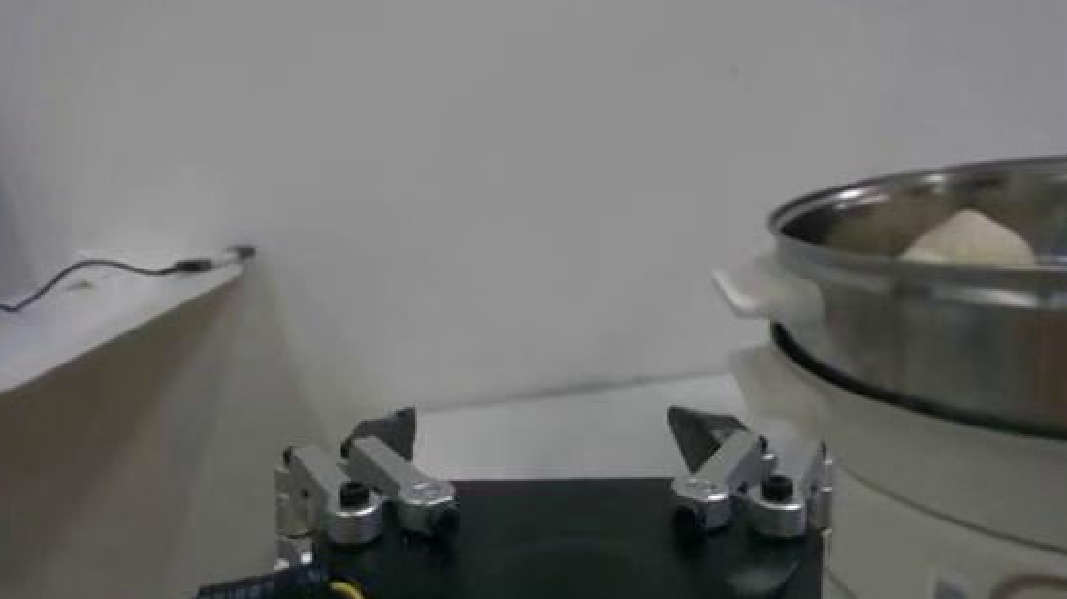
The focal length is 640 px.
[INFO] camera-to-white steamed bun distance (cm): 40.9
